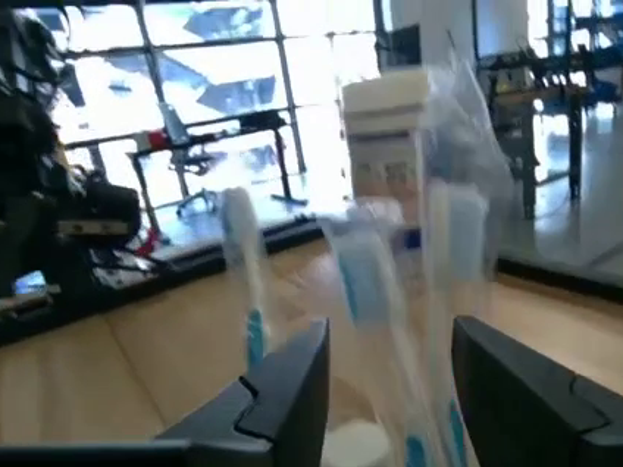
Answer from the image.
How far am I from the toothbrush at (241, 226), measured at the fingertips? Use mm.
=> 154
